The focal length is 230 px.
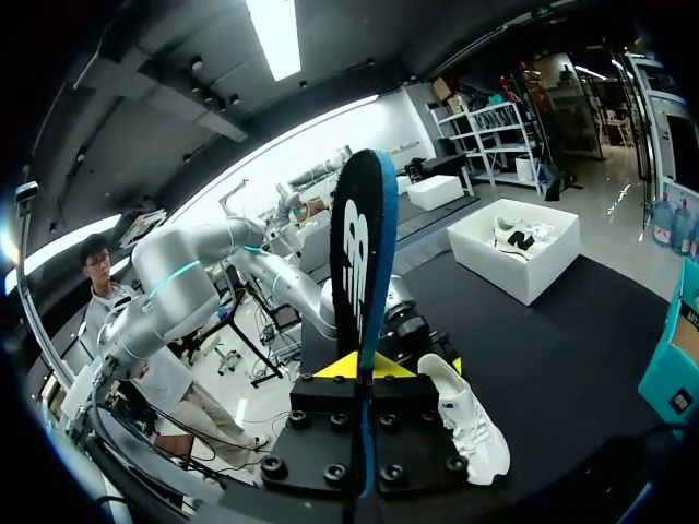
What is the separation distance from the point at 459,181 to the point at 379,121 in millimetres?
3678

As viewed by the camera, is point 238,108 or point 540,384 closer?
point 540,384

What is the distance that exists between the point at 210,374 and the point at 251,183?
3633 millimetres

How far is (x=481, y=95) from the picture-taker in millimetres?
2425

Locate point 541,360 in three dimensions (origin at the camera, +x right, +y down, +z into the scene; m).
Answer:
(0.375, 0.198, 0.356)

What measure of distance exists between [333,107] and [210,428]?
5.126 meters

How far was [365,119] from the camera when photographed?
4048mm

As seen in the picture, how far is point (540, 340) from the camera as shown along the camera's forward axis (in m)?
0.397

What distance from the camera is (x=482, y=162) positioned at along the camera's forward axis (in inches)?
156.15

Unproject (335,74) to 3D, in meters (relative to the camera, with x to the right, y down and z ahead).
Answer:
(-0.625, -4.013, 3.456)

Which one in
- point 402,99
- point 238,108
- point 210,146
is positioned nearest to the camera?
point 238,108

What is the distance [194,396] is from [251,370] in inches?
52.66

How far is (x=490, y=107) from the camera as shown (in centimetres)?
241.9

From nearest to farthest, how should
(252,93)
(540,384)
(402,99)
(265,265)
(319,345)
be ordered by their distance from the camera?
(540,384) < (265,265) < (319,345) < (252,93) < (402,99)

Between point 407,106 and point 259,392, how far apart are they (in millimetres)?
5602

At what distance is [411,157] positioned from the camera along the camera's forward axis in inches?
173.40

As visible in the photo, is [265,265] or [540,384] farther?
[265,265]

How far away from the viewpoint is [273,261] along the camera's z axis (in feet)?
2.060

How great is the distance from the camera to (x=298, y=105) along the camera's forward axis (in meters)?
3.640

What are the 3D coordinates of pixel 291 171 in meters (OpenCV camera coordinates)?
(-1.506, -1.946, 4.153)

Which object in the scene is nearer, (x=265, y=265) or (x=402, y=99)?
(x=265, y=265)

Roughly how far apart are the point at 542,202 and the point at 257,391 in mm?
4075

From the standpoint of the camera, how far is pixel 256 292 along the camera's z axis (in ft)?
6.787
